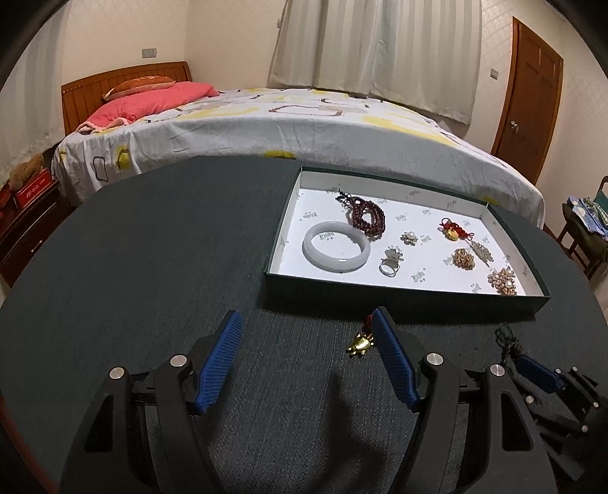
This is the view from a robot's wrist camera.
[request] I'd like the distance from the camera to the round dark green felt-covered worktop near 152,247.
[A] 64.4cm [B] 38.3cm [C] 13.5cm [D] 22.7cm
[reply] [D] 22.7cm
[request] Between the spot at pixel 243,363 and the spot at pixel 468,151, how much farther out is the latter?
[A] 50.7cm [B] 30.7cm
[reply] [B] 30.7cm
[request] Which would the camera see as farther away: the spot at pixel 311,236 or the pink pillow near 160,97?
[A] the spot at pixel 311,236 [B] the pink pillow near 160,97
[reply] [B] the pink pillow near 160,97
[request] What is the direct line distance between the round dark green felt-covered worktop near 152,247 and the pink pillow near 160,97?
[A] 116.3cm [B] 217.9cm [C] 408.6cm [D] 766.0cm
[reply] [A] 116.3cm
[request] Depth reading at the spot at pixel 439,363?
[A] 3.8cm [B] 6.8cm
[reply] [B] 6.8cm
[request] how about the spot at pixel 442,117, is it farther than 270cm from the camera
[A] No [B] Yes
[reply] [A] No
[request] How far does the spot at pixel 420,350 lie from the point of view of this shot?
[A] 8.0cm [B] 5.2cm
[reply] [A] 8.0cm
